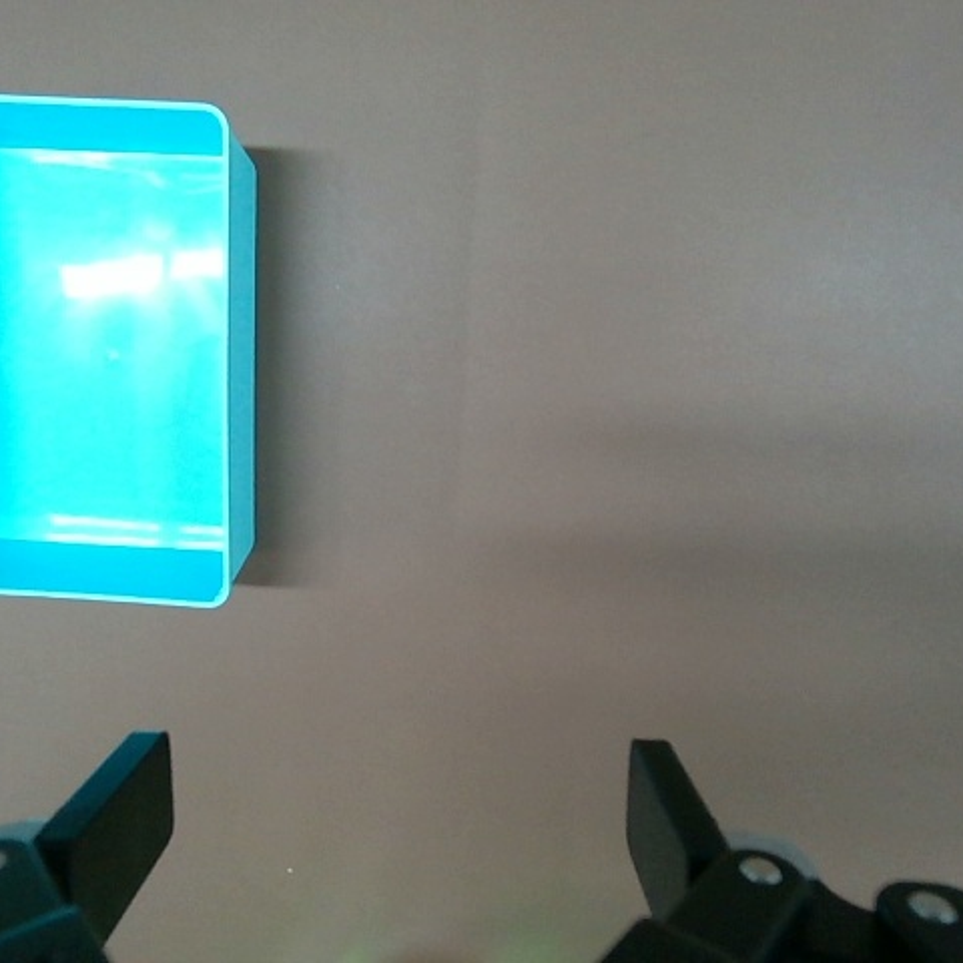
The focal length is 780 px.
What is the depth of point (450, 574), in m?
0.627
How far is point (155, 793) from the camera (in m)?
0.145
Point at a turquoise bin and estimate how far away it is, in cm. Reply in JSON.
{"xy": [53, 249], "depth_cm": 58.4}
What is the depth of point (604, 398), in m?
0.597
